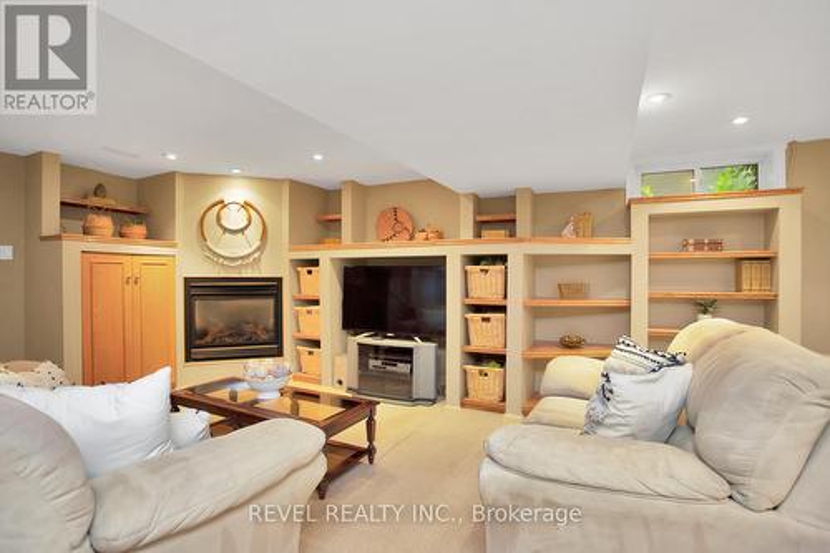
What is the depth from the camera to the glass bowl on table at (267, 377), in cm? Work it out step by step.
Edges: (244, 375), (290, 375)
Real size parallel to the image plane: about 29.9 cm
Size in the image = 290 - 244 = 46 px
Focal length: about 430 px
Depth = focal length * real size / size in the image = 430 * 29.9 / 46 = 279.5 cm
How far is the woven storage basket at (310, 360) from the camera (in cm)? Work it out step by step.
Edges: (309, 346), (309, 377)
Real size parallel to the image plane: about 33.7 cm
Size in the image = 377 - 346 = 31 px
Depth = focal length * real size / size in the image = 430 * 33.7 / 31 = 467.5 cm
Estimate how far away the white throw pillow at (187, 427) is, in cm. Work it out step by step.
Edges: (180, 406), (180, 448)
Real size parallel to the image plane: about 16.6 cm
Size in the image = 448 - 406 = 42 px
Depth = focal length * real size / size in the image = 430 * 16.6 / 42 = 170.0 cm
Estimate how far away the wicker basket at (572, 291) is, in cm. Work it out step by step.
Edges: (558, 290), (587, 290)
Real size parallel to the image plane: about 27.8 cm
Size in the image = 587 - 558 = 29 px
Depth = focal length * real size / size in the image = 430 * 27.8 / 29 = 412.2 cm
